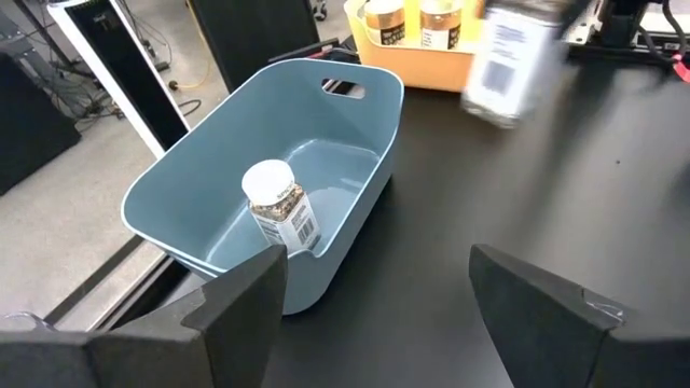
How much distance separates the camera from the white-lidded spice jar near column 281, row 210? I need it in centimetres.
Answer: Approx. 31.5 centimeters.
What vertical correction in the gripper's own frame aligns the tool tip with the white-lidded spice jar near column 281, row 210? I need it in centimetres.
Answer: Down 6.3 centimeters.
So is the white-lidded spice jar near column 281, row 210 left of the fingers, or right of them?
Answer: Left.
